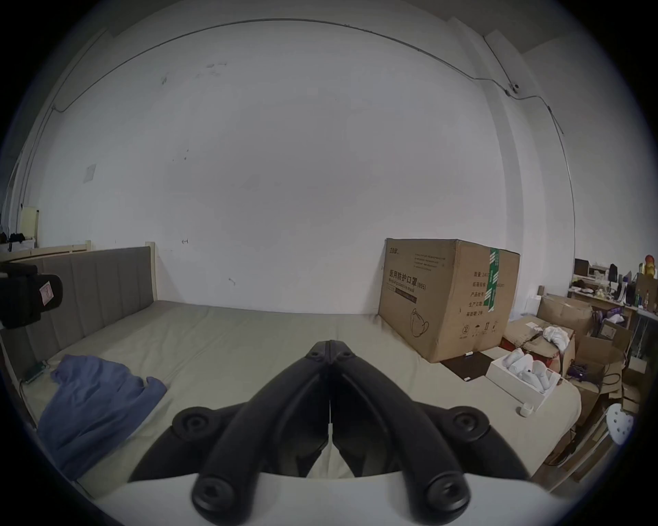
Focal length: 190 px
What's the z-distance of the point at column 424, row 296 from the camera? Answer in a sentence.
The estimated depth of the point at column 424, row 296 from the camera is 769 millimeters.
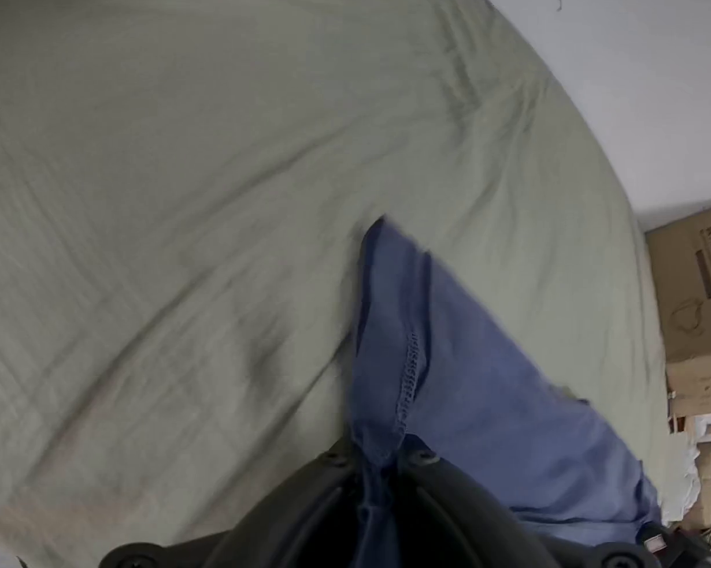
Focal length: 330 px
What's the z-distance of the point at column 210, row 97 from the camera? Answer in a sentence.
The estimated depth of the point at column 210, row 97 from the camera is 130 millimeters.
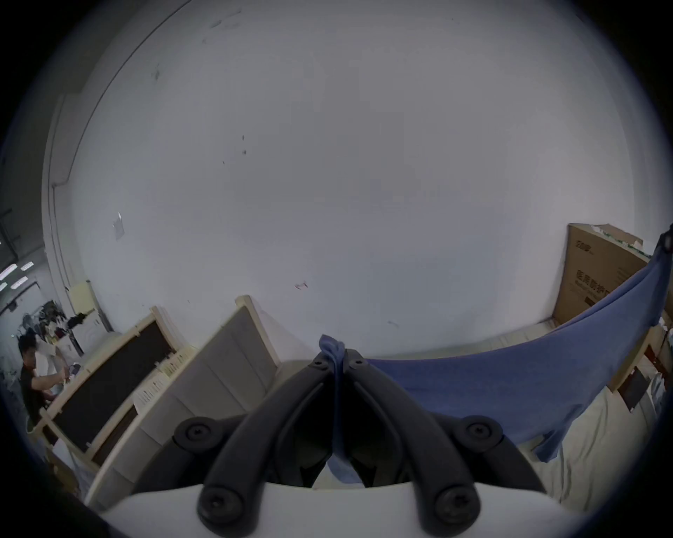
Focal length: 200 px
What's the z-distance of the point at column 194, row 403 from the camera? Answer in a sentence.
The estimated depth of the point at column 194, row 403 from the camera is 401 millimeters.
